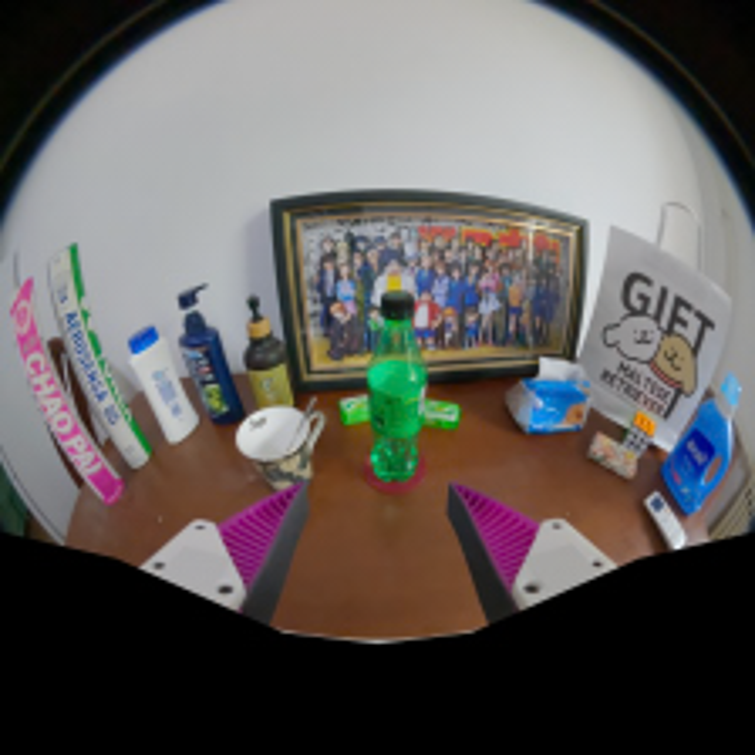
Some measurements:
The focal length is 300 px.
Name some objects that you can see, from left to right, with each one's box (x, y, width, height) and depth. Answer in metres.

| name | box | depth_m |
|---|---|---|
| white bottle blue cap | [128, 327, 30, 27] | 0.337 |
| dark blue pump bottle | [179, 283, 67, 142] | 0.388 |
| white patterned mug | [236, 404, 91, 88] | 0.382 |
| olive pump bottle | [243, 297, 50, 111] | 0.429 |
| framed group photo | [270, 192, 316, 199] | 0.500 |
| green plastic bottle | [367, 290, 61, 192] | 0.281 |
| blue tissue pack | [506, 378, 84, 57] | 0.420 |

